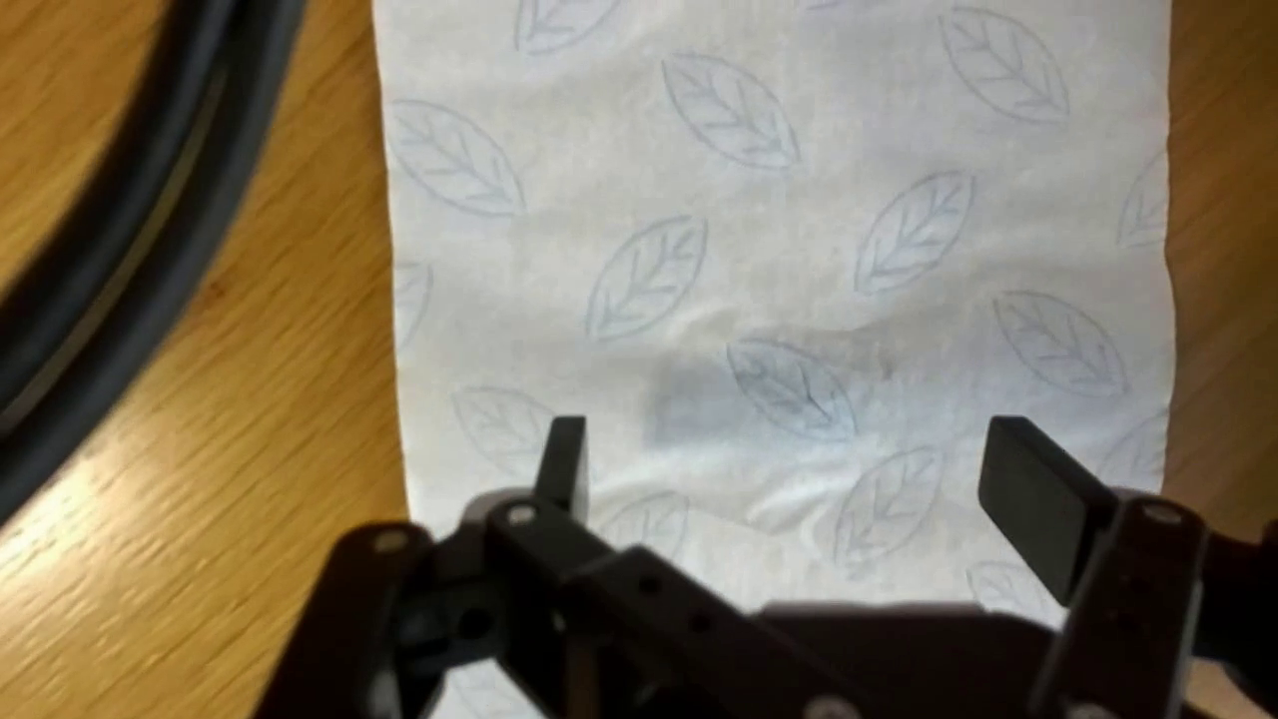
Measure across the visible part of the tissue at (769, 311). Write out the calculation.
Physical size ≈ 19.8 cm
Edge pixels: (394, 311), (1173, 311)
Size in the image = 1173 − 394 = 779 px
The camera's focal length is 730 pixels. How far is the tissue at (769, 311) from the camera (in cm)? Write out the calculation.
Distance from the camera = focal length × physical size / size in the image = 730 × 19.8 / 779 = 18.6 cm
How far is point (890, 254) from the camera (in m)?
0.185
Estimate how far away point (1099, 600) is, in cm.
8.5
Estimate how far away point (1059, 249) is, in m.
0.186
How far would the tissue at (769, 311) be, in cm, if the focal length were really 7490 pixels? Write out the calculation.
Distance from the camera = focal length × physical size / size in the image = 7490 × 19.8 / 779 = 190.4 cm
